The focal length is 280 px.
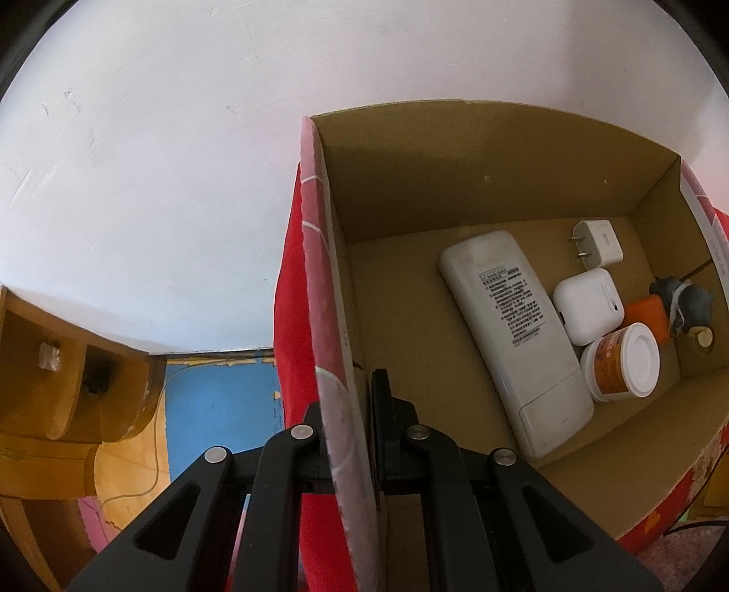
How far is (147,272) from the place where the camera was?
374 millimetres

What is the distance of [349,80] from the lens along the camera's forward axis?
167 millimetres

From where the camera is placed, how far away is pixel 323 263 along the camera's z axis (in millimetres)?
79

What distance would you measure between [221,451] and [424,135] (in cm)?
16.4

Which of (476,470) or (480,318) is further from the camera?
(480,318)

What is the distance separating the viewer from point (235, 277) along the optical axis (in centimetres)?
44.6

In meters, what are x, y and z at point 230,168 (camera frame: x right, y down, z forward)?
(-0.134, -0.137, 0.237)

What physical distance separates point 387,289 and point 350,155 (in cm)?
9.0

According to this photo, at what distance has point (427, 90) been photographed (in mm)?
176

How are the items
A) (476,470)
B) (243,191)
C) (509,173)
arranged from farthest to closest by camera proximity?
(243,191) > (509,173) > (476,470)

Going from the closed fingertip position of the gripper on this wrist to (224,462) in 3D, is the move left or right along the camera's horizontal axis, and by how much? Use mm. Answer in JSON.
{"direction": "left", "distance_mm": 38}

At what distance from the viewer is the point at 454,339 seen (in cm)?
17.5

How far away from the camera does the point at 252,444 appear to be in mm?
791

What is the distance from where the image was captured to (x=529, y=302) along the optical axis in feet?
0.520

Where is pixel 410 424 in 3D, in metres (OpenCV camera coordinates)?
(0.015, 0.039, 0.084)

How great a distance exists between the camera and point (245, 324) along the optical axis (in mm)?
670

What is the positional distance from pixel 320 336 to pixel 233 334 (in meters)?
0.751

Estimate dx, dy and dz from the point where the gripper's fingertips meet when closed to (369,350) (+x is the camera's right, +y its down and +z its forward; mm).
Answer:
(4, -5, 47)

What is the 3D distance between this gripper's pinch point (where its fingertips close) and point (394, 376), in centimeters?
4.6

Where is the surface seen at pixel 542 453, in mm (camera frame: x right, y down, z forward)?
(109, 91, 128)

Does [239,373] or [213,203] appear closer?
[213,203]

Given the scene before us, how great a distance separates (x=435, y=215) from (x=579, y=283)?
119 millimetres

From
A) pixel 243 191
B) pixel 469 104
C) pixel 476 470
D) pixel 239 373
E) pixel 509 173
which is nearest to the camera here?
pixel 476 470

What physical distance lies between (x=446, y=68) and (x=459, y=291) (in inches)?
6.92

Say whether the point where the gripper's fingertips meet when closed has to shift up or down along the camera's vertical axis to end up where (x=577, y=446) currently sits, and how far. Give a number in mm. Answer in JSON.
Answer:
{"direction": "down", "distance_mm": 65}

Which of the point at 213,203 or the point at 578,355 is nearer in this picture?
the point at 578,355

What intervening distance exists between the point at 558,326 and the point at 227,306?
1.901ft
